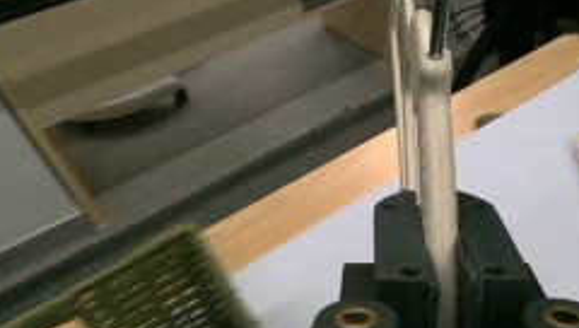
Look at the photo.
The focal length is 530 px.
What distance separates the spot at [138, 244] from the camera? Report lengths in m.
=> 1.47 metres
What distance separates the spot at [471, 278] from the camera? Report lengths in m.
=> 0.08 metres
What distance separates the spot at [367, 244] from the camera? Report lengths in m.
=> 0.48 metres
What distance separates the spot at [88, 25] from the camera? Report lengths in m.
=> 1.36 metres
What distance separates the spot at [39, 47] from the camera? Report lengths in m.
=> 1.33 metres
What distance separates the spot at [348, 247] from the camera? Report lengths in m.
=> 0.48 metres
I'm wondering how far the spot at [471, 278] is from the spot at [88, 25]. Report lengths in m.
=> 1.42 metres
Please report the distance between the lens and the spot at [247, 194]. Report lengths in m.
=> 1.53 metres
